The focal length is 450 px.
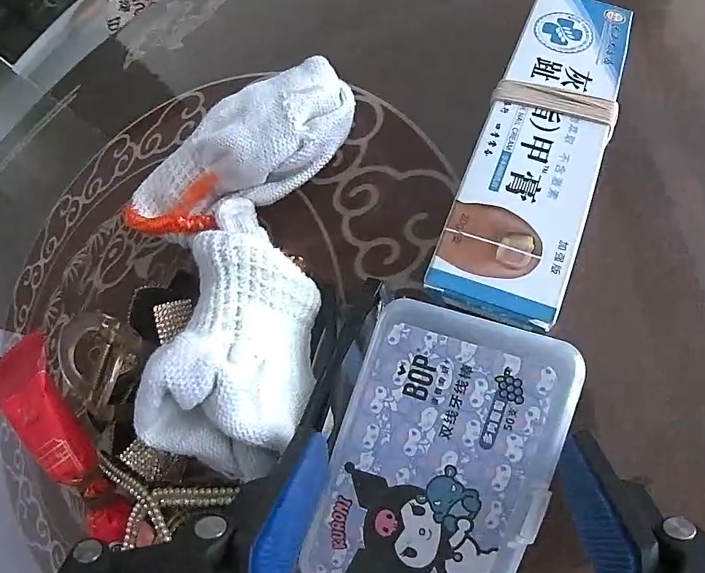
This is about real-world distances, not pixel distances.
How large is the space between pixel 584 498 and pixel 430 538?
1.48 inches

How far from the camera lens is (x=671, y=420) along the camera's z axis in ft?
0.336

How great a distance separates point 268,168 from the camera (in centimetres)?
15.0

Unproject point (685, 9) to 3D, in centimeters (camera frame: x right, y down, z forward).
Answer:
(14.7, -13.9, 13.9)

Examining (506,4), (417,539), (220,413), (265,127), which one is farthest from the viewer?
(506,4)

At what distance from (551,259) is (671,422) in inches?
2.45

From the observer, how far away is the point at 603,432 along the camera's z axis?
4.32 inches

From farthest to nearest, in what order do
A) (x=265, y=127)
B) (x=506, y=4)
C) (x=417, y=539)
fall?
1. (x=506, y=4)
2. (x=265, y=127)
3. (x=417, y=539)

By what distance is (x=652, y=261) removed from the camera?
0.388 ft

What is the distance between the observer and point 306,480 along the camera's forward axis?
0.093 m

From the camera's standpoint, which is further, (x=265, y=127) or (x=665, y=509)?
(x=265, y=127)

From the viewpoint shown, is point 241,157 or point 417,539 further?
point 241,157

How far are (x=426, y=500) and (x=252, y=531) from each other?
0.043 meters

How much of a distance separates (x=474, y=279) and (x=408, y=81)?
0.106 meters

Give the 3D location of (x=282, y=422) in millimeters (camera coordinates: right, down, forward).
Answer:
(-20, 36, 119)

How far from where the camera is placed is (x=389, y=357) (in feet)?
0.364

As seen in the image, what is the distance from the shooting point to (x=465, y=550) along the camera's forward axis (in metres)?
0.089

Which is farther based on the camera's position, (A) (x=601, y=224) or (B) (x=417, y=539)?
(A) (x=601, y=224)

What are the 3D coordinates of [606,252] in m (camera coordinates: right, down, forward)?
(0.078, -0.012, 0.125)

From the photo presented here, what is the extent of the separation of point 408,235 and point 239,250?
57mm

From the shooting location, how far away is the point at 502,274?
0.109 meters

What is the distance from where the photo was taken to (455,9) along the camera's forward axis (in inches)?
7.14

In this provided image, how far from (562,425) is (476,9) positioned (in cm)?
18.5
